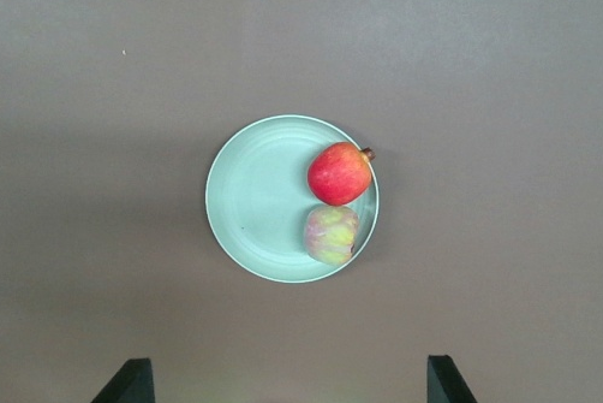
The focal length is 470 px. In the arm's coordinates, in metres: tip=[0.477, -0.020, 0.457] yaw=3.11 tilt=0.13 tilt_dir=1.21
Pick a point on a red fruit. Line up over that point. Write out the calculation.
Red fruit: at (340, 171)
Spot straight below the gripper: (322, 169)
Gap right in the image: about 0.021 m
Gap up in the image: about -0.001 m
Image right, in the arm's axes = (cos(yaw), sin(yaw)) = (cos(3.11), sin(3.11)) = (-1.000, 0.032)
Image up, in the arm's axes = (-sin(yaw), cos(yaw)) = (-0.032, -1.000)
Move = gap right * image right + gap up * image up = 0.021 * (-1.000, 0.032) + (-0.001) * (-0.032, -1.000) = (-0.021, 0.002) m
Target = tip + move = (0.477, -0.020) + (-0.021, 0.002) = (0.456, -0.018) m
Distance to move = sqrt((-0.021)^2 + 0.002^2) = 0.021 m
Already lined up (within 0.02 m)? 0.021 >= 0.02, so no
